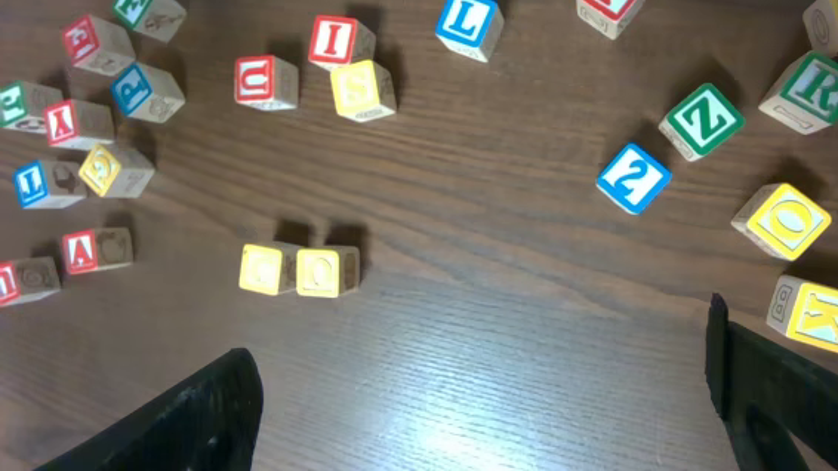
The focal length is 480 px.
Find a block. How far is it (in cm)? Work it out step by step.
Pixel: (699, 125)
Edges: (683, 102), (720, 145)
Size in pixels = sqrt((720 - 683)^2 + (145 - 102)^2) = 57 px
Physical size: about 3.0 cm
Distance from the camera = focal length * physical size / size in pixels = 480 * 3.0 / 57 = 25.3 cm
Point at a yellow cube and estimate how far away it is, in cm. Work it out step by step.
Pixel: (363, 86)
Edges: (335, 97), (392, 86)
Size in pixels = sqrt((392 - 335)^2 + (97 - 86)^2) = 58 px
Physical size: about 3.8 cm
Distance from the camera = focal length * physical size / size in pixels = 480 * 3.8 / 58 = 31.4 cm
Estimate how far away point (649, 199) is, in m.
0.26
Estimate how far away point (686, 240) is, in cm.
28.5
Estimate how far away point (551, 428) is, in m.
0.30
